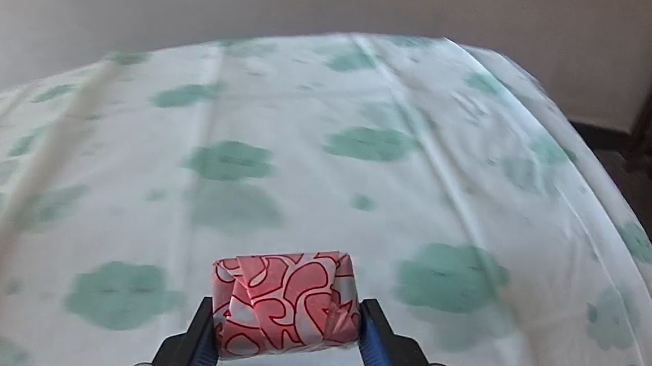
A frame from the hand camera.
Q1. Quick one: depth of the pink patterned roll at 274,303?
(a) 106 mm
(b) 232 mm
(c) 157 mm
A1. a

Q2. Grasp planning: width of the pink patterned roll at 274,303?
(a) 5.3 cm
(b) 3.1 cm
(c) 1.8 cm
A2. b

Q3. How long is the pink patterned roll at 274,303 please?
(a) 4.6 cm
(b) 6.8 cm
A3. a

